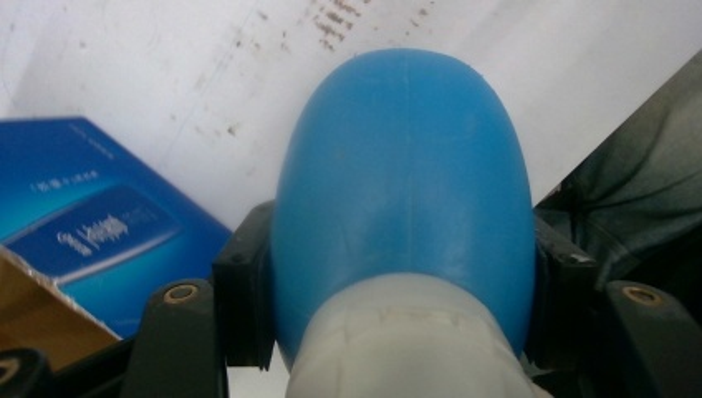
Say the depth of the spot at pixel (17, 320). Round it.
about 10 in
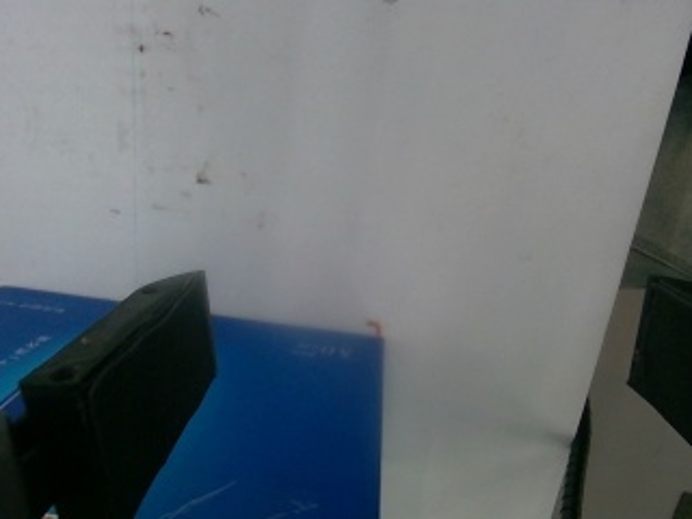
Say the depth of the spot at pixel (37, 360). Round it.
about 9 in
